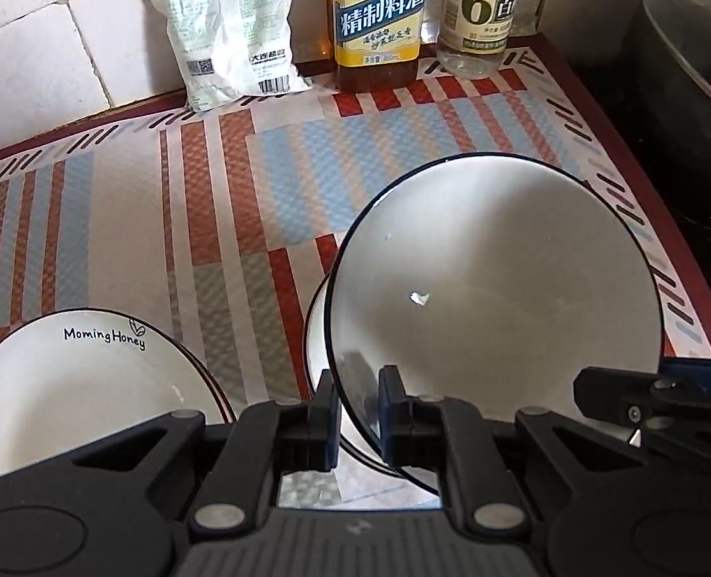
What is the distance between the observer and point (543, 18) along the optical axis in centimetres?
43.2

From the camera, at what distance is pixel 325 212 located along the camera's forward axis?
33.9 cm

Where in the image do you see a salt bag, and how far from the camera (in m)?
(230, 21), 0.325 m

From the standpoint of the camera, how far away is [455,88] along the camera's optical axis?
39.8cm

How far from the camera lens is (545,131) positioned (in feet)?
1.25

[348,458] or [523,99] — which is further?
[523,99]

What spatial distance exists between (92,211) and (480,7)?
0.35 metres

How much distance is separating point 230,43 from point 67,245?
204 mm

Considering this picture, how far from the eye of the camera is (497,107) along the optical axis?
15.34 inches

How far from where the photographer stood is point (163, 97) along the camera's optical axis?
0.40 m

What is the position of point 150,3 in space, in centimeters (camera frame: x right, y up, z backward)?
(-16.9, 23.2, -31.8)

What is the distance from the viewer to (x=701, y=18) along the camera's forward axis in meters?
0.31

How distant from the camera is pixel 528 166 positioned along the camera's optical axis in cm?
15.3

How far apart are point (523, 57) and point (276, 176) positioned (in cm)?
28.2

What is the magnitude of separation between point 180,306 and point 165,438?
0.24 metres

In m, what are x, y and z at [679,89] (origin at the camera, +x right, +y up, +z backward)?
(0.265, 0.160, -0.301)

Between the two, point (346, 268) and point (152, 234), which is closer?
point (346, 268)

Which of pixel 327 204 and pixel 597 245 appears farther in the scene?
pixel 327 204
